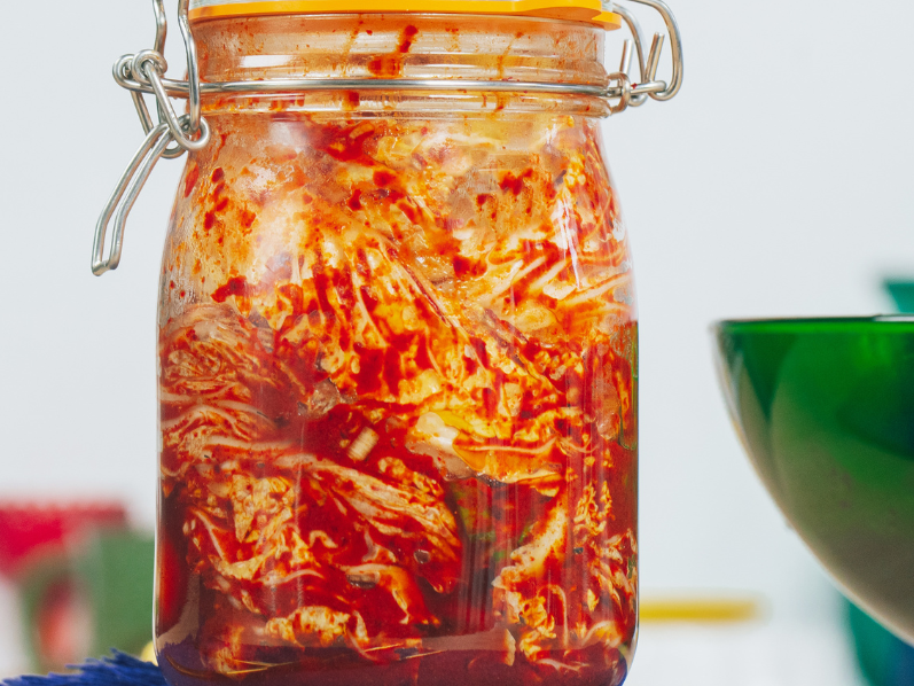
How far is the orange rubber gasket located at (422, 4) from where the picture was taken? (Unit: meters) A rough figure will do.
0.49 meters.

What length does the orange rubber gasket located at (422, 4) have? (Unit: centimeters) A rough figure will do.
10 centimeters.

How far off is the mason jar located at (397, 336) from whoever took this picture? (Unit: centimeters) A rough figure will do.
48 centimeters.

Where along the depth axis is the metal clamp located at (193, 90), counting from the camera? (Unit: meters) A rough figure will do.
0.50 meters.

